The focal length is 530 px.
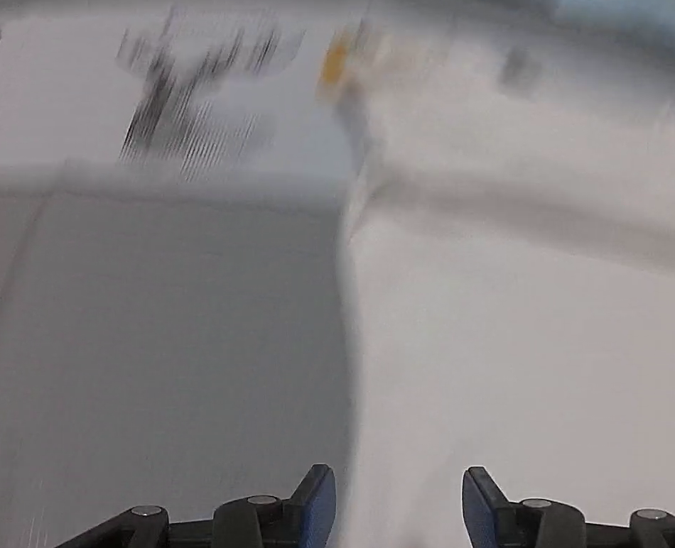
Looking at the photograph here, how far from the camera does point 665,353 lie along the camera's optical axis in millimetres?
324

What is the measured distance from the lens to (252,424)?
27.0 cm

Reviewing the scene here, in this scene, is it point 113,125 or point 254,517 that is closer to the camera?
point 254,517

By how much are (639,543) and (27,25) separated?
73.9cm

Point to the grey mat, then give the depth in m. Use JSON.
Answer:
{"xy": [96, 337], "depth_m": 0.293}

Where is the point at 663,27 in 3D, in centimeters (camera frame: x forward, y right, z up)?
(65.4, 49.3, 41.6)

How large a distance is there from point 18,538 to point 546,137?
1.706ft

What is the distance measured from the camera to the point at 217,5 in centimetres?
56.3

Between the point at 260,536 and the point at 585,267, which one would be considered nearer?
the point at 260,536

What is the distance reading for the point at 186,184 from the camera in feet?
1.23

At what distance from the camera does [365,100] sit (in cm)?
46.0

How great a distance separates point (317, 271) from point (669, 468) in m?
0.26

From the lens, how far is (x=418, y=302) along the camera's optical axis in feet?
1.08

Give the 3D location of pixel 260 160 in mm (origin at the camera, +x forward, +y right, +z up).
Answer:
(396, -60, 88)

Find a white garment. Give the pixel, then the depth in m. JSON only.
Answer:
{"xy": [595, 337], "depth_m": 0.326}

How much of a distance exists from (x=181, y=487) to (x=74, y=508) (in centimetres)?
6.2

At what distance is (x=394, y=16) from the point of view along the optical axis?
584 millimetres

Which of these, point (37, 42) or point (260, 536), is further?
point (37, 42)

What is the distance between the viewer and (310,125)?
42.8 centimetres
